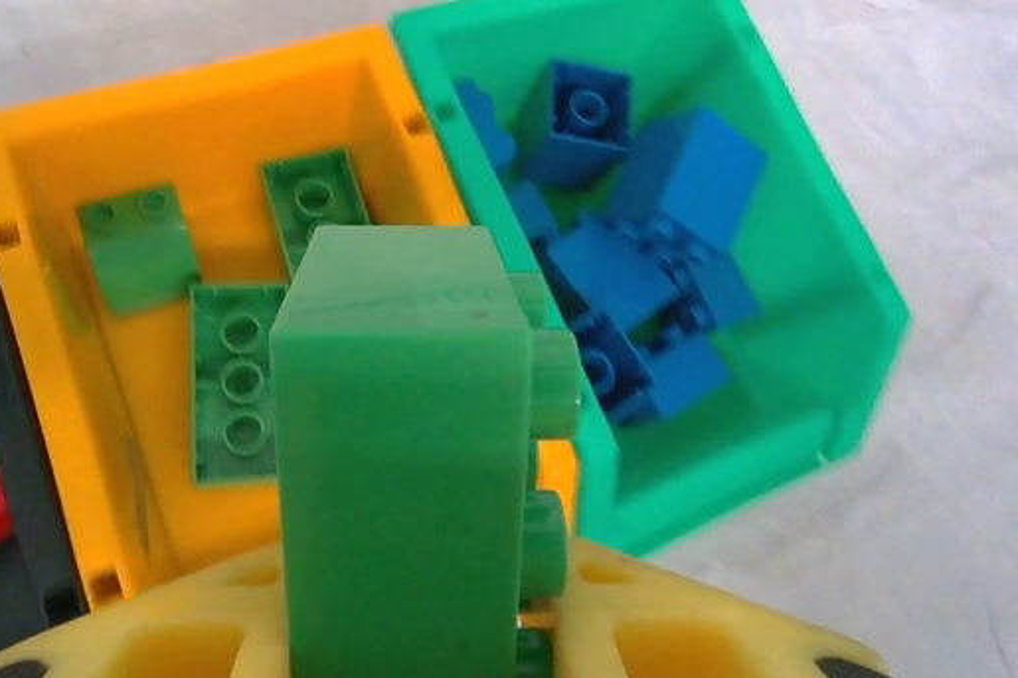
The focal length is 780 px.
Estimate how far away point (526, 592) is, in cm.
7.3
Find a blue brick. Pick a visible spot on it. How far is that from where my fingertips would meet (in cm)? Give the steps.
Where the fingertips would meet: at (428, 580), depth: about 9.3 cm
Blue brick: at (690, 174), depth: about 24.7 cm
Forward = object depth - fingertip depth = 24.7 - 9.3 = 15.4 cm
Right of the fingertips: about 8.5 cm
Down from the fingertips: about -7.1 cm
Total distance = sqrt(forward^2 + right^2 + down^2) = sqrt(15.4^2 + 8.5^2 + (-7.1)^2) = 19.0 cm
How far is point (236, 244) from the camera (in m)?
0.277
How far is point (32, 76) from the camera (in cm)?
28.6
